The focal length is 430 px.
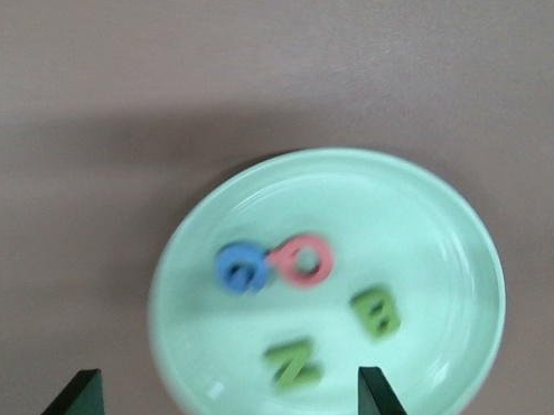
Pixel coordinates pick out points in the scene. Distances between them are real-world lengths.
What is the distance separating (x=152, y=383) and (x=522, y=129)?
0.890 feet

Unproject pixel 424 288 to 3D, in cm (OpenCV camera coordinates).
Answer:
(8.8, 4.8, 26.2)

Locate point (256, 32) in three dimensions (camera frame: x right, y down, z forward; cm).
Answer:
(-1.1, -9.1, 22.8)

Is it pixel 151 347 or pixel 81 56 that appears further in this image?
pixel 151 347

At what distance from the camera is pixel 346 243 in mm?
255

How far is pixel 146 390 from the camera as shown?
0.921 ft

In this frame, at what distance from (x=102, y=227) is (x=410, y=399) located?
21.7 centimetres

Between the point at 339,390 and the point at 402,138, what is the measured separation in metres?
0.163

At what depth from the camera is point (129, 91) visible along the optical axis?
23.4cm

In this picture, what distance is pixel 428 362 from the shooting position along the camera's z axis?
0.892ft

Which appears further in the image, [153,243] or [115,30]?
[153,243]

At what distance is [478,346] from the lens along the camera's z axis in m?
0.256

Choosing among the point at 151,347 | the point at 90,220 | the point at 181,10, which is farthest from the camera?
the point at 151,347

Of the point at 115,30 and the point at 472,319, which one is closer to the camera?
the point at 115,30

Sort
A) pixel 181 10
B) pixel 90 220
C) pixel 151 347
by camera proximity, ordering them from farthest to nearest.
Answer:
pixel 151 347, pixel 90 220, pixel 181 10

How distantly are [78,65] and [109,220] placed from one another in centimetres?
8.8

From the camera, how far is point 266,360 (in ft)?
0.885

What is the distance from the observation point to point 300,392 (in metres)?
0.277

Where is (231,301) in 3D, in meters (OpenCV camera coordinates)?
(-0.028, 0.057, 0.262)

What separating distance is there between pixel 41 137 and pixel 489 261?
258mm

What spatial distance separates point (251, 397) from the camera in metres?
0.274

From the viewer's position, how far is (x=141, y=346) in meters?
0.272

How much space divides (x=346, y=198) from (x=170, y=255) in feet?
0.337
